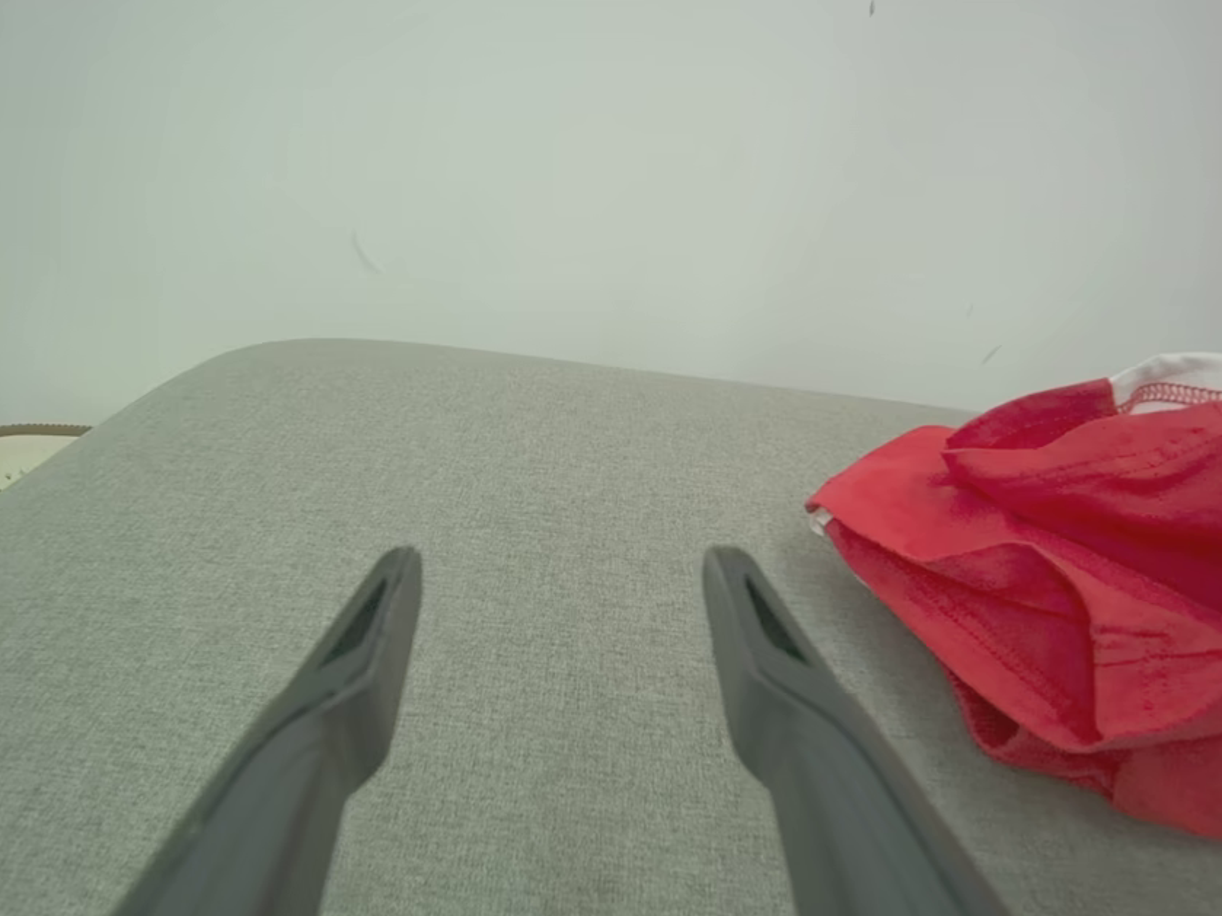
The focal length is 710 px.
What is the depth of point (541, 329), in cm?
61.6
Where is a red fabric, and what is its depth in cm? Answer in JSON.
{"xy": [1100, 549], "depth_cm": 19.9}
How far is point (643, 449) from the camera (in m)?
0.343
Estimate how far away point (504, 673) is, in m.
0.225
